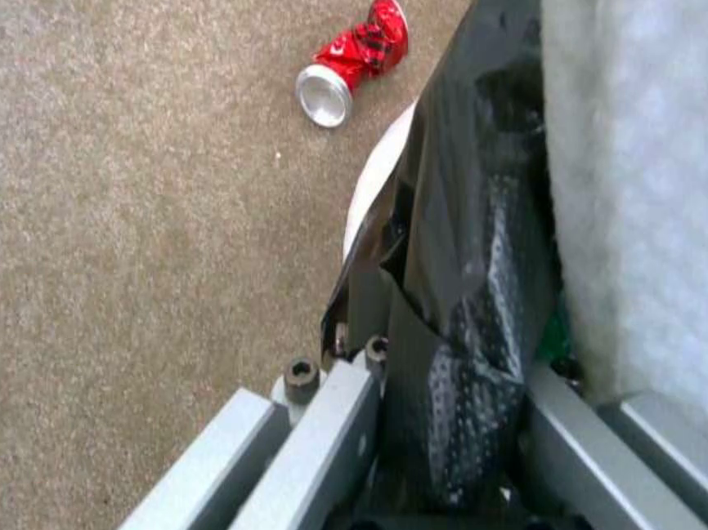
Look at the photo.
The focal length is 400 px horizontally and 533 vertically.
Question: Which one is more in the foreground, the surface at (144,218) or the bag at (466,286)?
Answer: The bag at (466,286)

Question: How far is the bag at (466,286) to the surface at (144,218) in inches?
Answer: 13.2 inches

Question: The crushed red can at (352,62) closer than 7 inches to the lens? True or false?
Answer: False

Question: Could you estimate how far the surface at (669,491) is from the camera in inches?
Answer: 2.5 inches

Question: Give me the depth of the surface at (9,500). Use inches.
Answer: 11.1 inches

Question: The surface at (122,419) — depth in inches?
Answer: 12.1 inches

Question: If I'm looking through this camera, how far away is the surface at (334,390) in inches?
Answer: 3.2 inches

